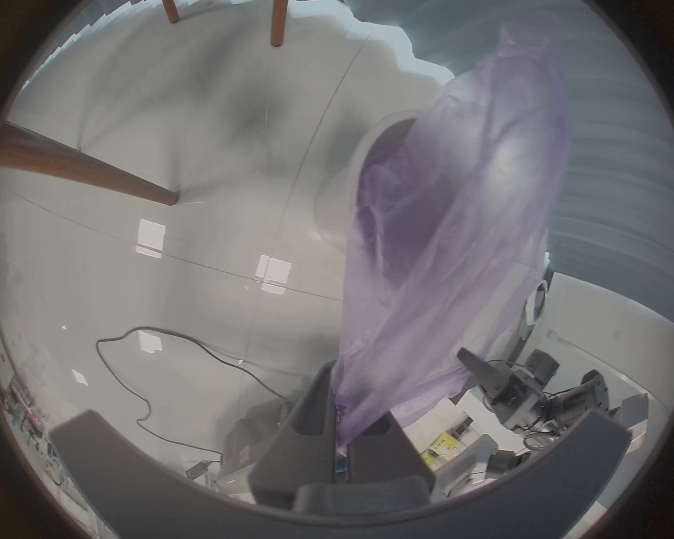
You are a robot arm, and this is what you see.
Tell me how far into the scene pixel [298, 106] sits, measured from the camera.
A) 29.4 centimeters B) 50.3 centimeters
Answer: A)
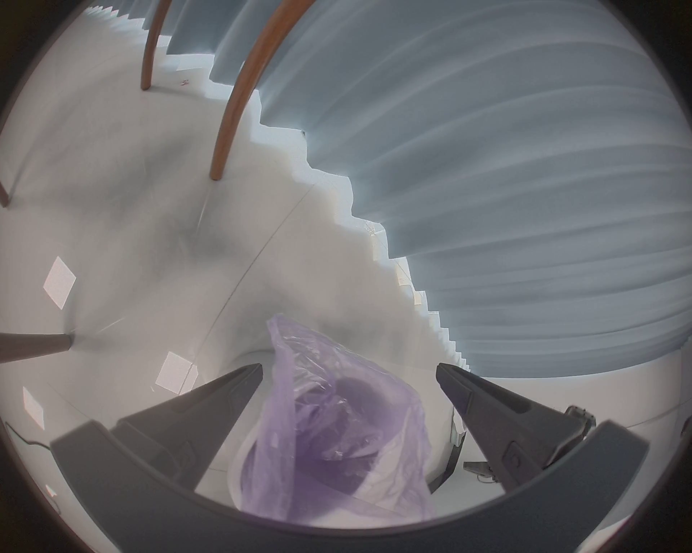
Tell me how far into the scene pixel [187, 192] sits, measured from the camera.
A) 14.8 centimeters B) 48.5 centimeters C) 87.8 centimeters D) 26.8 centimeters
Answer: D)
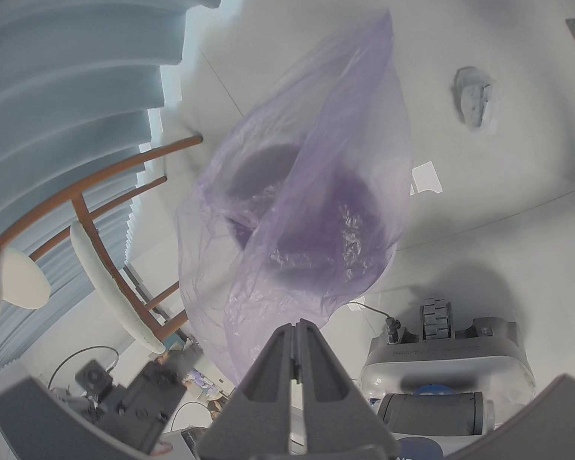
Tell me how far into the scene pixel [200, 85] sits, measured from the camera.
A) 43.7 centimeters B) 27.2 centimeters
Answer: A)
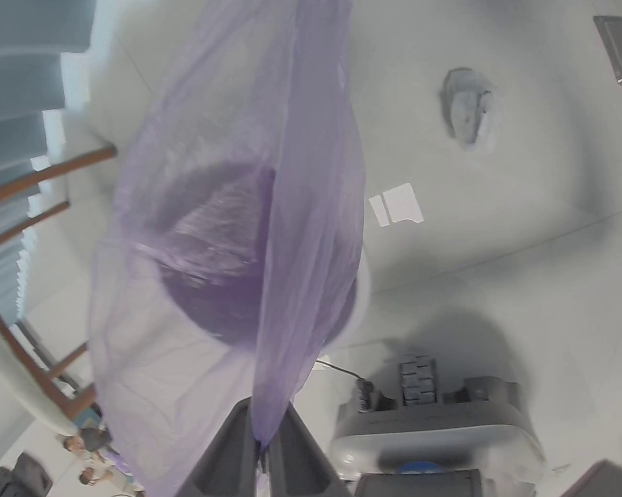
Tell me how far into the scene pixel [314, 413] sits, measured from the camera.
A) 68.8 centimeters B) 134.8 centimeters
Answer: A)
